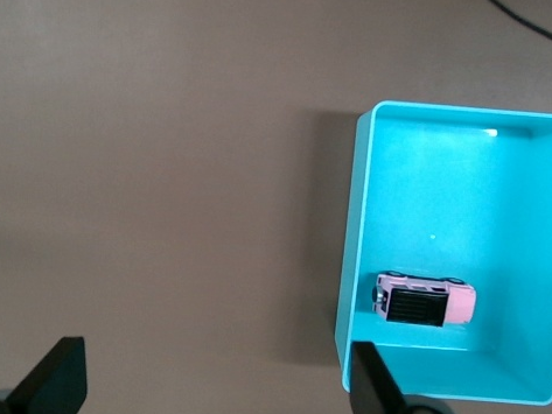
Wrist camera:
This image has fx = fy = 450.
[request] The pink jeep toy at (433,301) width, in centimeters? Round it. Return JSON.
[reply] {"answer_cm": 6}
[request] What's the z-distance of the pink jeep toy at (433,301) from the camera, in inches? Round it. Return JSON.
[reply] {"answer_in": 21}
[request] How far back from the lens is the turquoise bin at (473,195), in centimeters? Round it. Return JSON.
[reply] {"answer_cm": 56}
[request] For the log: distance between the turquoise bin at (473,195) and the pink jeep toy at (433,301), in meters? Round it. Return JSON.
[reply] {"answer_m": 0.15}
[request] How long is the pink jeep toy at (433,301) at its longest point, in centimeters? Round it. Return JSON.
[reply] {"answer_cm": 12}
